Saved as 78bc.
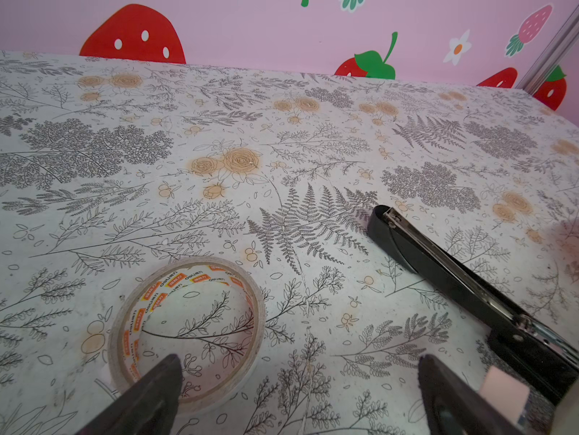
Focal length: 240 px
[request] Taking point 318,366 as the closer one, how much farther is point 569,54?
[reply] Looks like 15.7 inches.
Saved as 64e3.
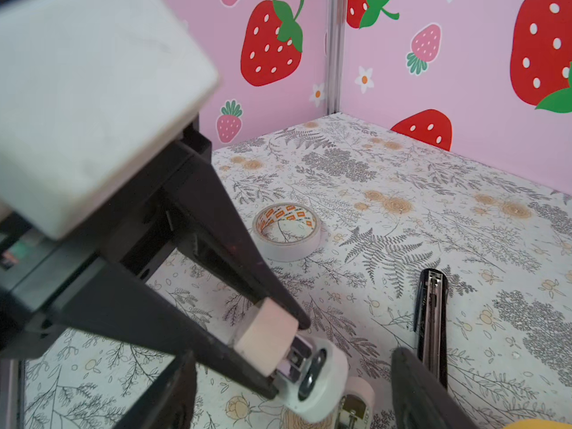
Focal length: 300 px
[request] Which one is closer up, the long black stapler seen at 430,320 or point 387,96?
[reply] The long black stapler seen at 430,320, I think.
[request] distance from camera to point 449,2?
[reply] That's 21.4 inches.
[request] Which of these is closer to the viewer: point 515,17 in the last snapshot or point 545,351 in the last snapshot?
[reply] Point 545,351 in the last snapshot is nearer.
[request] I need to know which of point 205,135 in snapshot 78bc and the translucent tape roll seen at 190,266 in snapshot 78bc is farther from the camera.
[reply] Looks like point 205,135 in snapshot 78bc.
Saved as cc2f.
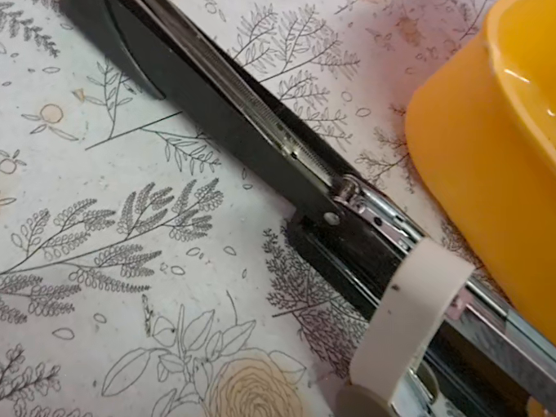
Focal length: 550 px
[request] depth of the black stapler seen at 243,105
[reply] Estimated at 8.5 inches.
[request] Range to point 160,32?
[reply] Maybe 8.0 inches.
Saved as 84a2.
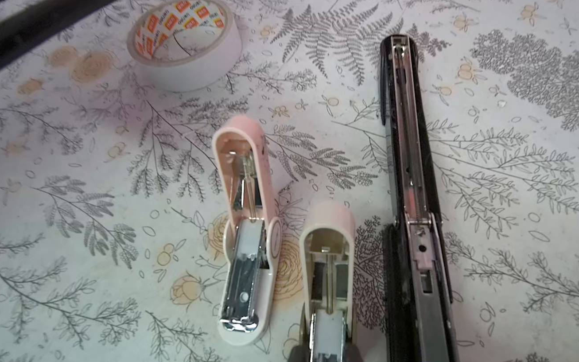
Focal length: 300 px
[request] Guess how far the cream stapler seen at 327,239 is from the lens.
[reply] 4.8 inches, roughly.
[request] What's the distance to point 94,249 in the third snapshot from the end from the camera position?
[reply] 3.7 inches.
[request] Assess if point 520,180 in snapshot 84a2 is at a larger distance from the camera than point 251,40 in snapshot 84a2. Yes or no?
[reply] no
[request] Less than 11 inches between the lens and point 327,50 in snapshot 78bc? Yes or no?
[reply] no
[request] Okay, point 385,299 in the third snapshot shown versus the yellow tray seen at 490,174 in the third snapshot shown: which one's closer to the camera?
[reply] Point 385,299 in the third snapshot shown sits closer.
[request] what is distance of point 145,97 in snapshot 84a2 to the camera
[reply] Its depth is about 10.9 inches.
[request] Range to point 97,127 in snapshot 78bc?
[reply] Looks like 11.7 inches.
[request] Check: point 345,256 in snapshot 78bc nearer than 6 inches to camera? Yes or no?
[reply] no
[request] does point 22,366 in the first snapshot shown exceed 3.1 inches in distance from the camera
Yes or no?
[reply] yes
